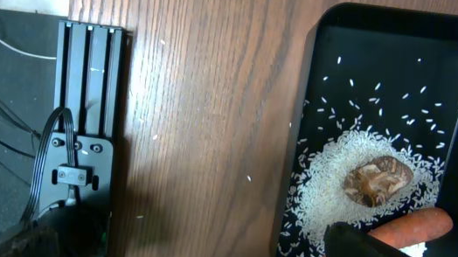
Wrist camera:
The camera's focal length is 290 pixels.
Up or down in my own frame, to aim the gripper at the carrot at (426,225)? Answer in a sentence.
For pointing at the carrot at (426,225), the required vertical shift in the tool frame is down.
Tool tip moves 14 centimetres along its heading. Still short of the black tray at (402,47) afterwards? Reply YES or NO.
YES
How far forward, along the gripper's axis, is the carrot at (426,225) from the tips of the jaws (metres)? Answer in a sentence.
The fingertips would draw level with the carrot at (426,225) after a forward move of 0.141 metres.
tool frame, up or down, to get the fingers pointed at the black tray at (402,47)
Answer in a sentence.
In the gripper's frame, the vertical direction toward the black tray at (402,47) is up.
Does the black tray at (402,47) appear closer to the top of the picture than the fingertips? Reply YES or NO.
YES.
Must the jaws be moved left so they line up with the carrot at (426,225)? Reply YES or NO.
NO
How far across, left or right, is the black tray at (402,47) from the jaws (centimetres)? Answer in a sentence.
With respect to the gripper tips, the lateral displacement of the black tray at (402,47) is 20.4 centimetres to the right.
